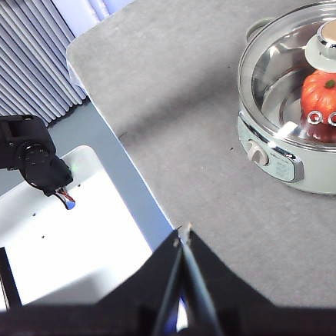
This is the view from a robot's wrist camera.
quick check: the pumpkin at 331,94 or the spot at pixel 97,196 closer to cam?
That's the pumpkin at 331,94.
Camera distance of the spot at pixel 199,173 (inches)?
About 22.4 in from the camera.
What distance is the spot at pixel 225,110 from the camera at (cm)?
About 61.4 cm.
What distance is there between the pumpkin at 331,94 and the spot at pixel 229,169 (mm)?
Approximately 187 mm.
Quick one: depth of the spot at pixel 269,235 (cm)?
Its depth is about 48.8 cm.
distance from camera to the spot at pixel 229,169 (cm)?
55.6 cm, roughly.
